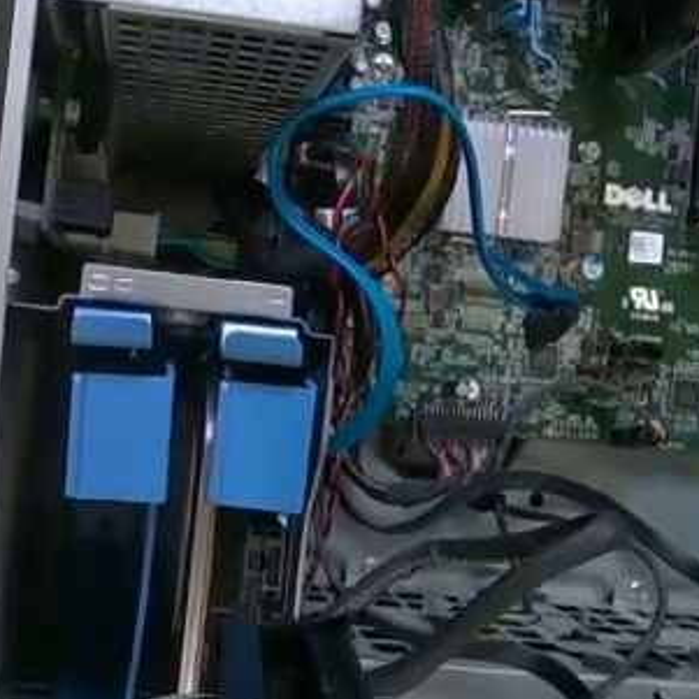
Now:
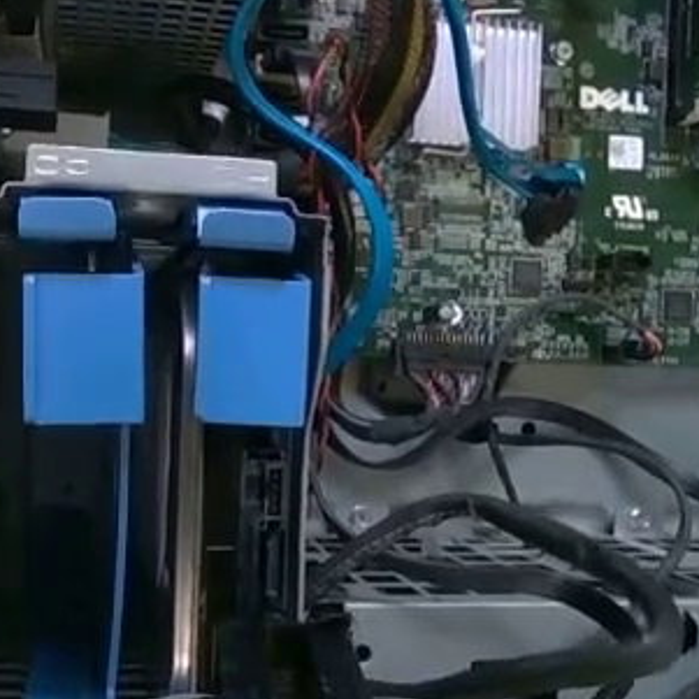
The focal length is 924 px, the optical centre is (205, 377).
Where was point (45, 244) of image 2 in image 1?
[93, 347]
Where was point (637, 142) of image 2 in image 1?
[657, 239]
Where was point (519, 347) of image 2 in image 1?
[530, 424]
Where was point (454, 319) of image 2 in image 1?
[470, 395]
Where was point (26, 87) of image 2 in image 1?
[87, 205]
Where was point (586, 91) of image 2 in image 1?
[611, 189]
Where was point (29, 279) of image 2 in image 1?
[77, 378]
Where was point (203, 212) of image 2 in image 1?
[227, 329]
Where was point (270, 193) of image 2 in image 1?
[285, 314]
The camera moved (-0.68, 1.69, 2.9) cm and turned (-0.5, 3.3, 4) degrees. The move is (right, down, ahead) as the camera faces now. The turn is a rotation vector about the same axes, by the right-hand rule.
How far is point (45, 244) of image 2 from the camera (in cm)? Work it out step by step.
In image 1: (93, 347)
Lens distortion: small
Without the rotation = (93, 347) rotated by (0.5, -3.3, -4) degrees = (36, 348)
Disparity in y = 348 − 244 = 104 px
Pixels from centre = 348 − 377 = -29 px
Depth = (focal length × move down − pixels from centre × move ahead) / disparity = (924 × 1.69 − (-29) × 2.9) / 104 = (1561.56 − (-84.1)) / 104 = 1645.66 / 104 = 15.8 cm
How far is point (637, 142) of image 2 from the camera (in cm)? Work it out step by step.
In image 1: (657, 239)
Lens distortion: small
Without the rotation = (657, 239) rotated by (0.5, -3.3, -4) degrees = (583, 206)
Disparity in y = 206 − 142 = 64 px
Pixels from centre = 206 − 377 = -171 px
Depth = (focal length × move down − pixels from centre × move ahead) / disparity = (924 × 1.69 − (-171) × 2.9) / 64 = (1561.56 − (-495.9)) / 64 = 2057.46 / 64 = 32.1 cm
